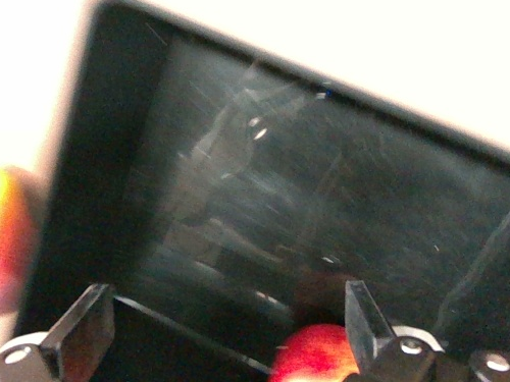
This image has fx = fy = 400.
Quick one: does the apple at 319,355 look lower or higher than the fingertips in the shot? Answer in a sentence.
In the shot, the apple at 319,355 appears lower than the fingertips.

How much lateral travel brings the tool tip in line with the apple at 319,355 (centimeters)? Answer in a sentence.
To line the gripper up with the apple at 319,355, it needs to move 4.9 cm right.

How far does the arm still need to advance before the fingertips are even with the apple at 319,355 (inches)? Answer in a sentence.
The axial distance from the jaws to the apple at 319,355 is 2.7 in.

